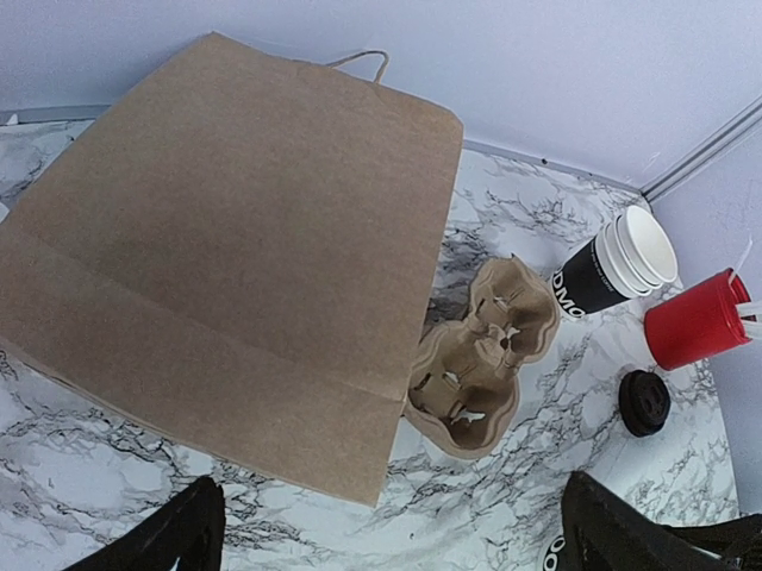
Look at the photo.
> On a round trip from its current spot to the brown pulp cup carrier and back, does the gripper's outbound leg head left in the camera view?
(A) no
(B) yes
(A) no
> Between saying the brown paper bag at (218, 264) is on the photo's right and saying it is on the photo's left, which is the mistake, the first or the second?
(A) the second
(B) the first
(B) the first
